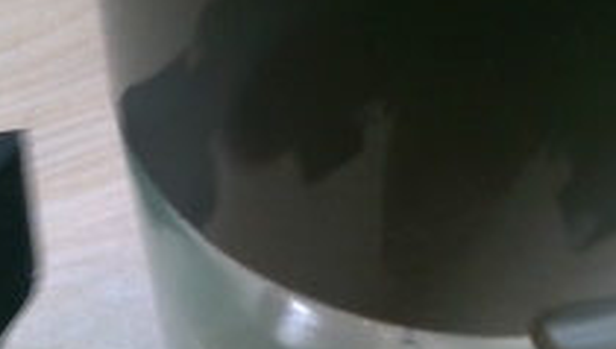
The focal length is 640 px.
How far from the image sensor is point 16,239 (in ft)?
0.265

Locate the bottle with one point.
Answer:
(456, 68)

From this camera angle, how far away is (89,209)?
18.4 centimetres

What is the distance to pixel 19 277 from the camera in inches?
3.23

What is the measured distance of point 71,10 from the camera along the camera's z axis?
0.783 ft

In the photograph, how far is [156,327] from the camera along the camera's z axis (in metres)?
0.164

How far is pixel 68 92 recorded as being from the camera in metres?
0.212

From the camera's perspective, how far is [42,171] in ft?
0.626

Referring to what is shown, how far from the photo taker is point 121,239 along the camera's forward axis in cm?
17.9
